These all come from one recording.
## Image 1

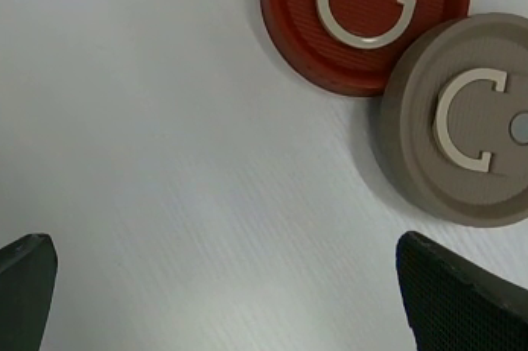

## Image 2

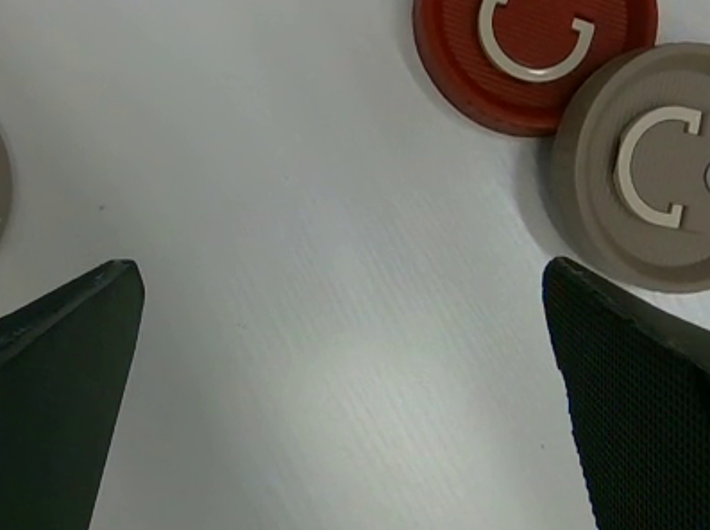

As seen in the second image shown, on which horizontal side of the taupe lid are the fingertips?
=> Left
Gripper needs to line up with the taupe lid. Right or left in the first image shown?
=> Right
